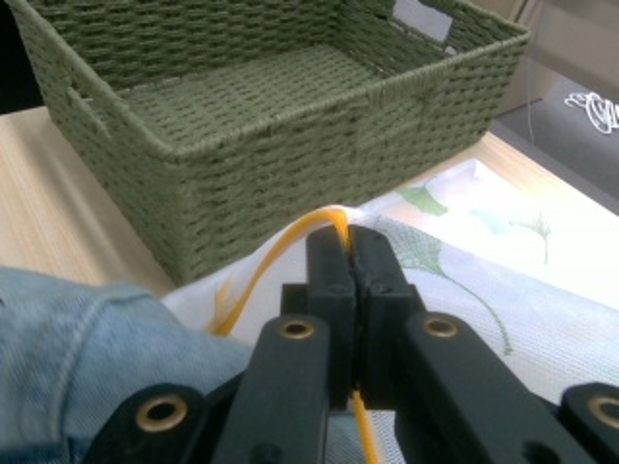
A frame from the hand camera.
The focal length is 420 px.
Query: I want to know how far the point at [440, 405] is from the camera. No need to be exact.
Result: 6cm
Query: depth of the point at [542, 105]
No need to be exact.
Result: 199cm
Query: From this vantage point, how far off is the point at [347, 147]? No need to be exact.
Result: 30cm
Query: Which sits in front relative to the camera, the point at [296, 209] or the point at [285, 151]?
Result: The point at [285, 151]
